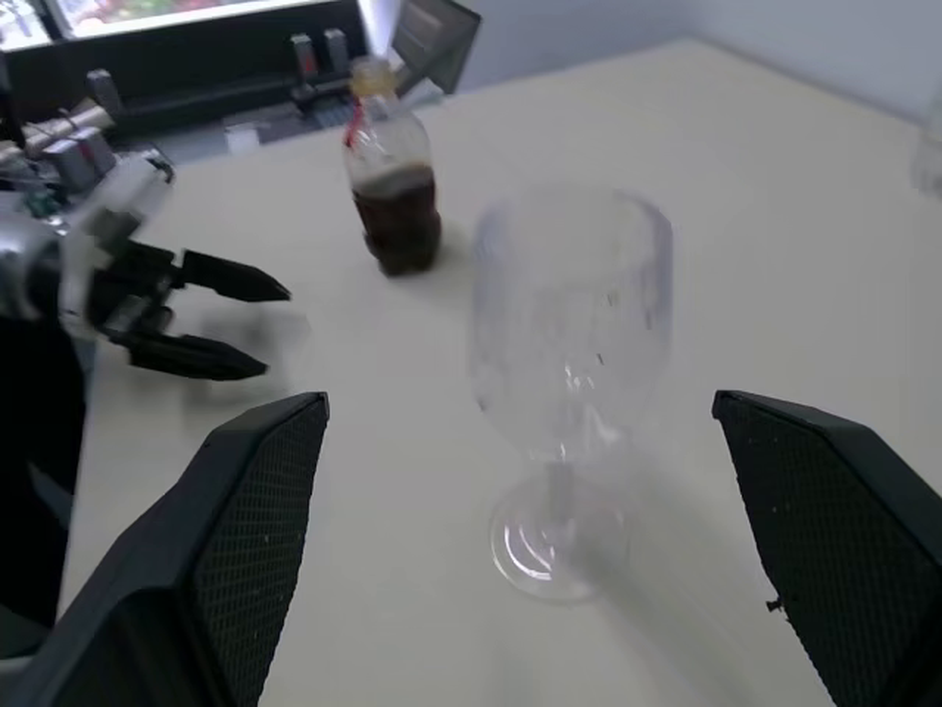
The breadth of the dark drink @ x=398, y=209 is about 5 cm.
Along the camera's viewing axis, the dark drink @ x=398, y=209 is 41 cm out.
